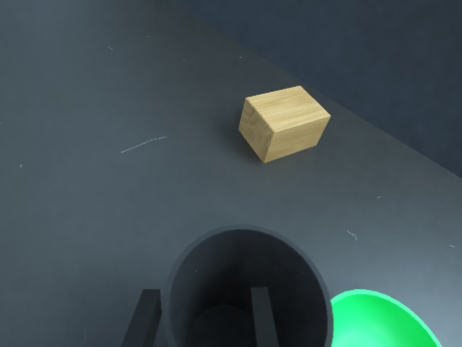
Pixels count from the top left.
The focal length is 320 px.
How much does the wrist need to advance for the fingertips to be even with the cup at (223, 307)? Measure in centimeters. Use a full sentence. The forward offset of the cup at (223, 307) from the gripper's fingertips along the gripper's pointing direction is 6.9 cm.
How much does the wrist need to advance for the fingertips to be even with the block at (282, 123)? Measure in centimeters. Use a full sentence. The forward offset of the block at (282, 123) from the gripper's fingertips along the gripper's pointing direction is 18.1 cm.
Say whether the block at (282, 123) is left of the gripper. no
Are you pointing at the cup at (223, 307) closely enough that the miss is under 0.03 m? no
